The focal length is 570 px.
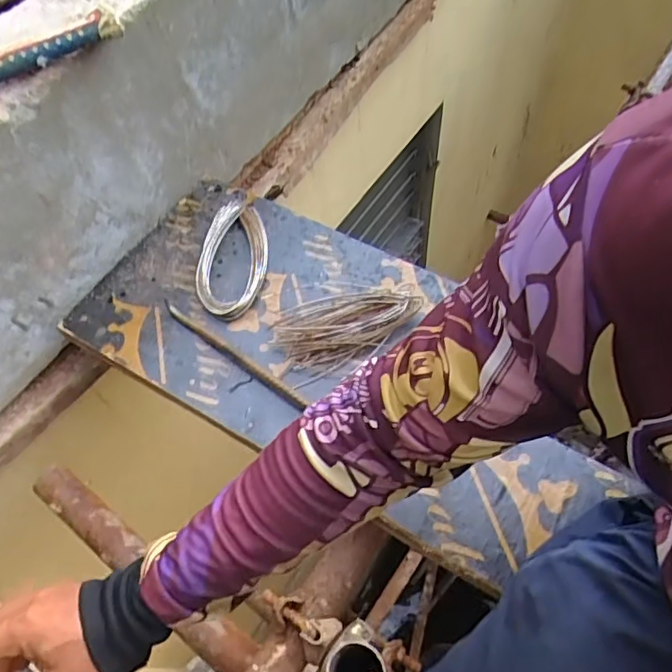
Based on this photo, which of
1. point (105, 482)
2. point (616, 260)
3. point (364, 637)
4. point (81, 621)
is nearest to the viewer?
point (616, 260)

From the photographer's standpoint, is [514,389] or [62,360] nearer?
[514,389]

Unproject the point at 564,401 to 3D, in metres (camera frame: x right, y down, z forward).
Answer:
(0.111, 0.032, 0.277)

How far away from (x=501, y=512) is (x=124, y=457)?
64.8 cm

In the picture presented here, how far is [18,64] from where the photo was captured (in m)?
0.572

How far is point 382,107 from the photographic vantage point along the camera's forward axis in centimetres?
125.7

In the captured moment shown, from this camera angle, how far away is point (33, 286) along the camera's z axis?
68.7cm

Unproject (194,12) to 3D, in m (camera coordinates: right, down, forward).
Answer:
(-0.177, -0.403, 0.710)

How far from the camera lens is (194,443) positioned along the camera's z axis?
1.007 meters

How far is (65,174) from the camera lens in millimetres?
665

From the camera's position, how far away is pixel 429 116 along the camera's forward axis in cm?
155.0

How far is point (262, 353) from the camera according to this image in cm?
67.4

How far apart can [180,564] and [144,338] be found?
35.5cm

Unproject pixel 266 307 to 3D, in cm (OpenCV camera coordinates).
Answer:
(-8.6, -3.5, 70.1)

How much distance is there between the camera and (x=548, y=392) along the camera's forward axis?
27.7 centimetres

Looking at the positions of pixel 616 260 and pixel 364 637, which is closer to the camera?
pixel 616 260

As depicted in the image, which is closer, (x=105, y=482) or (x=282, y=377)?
(x=282, y=377)

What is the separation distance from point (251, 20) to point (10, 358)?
57.6cm

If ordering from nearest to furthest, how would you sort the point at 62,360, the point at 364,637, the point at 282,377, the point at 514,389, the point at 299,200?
the point at 514,389, the point at 364,637, the point at 282,377, the point at 62,360, the point at 299,200

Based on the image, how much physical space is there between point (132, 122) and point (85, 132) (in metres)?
0.063

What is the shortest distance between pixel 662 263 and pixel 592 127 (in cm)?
269.5

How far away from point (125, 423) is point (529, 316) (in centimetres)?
82.4

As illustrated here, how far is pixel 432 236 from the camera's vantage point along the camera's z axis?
2198 mm
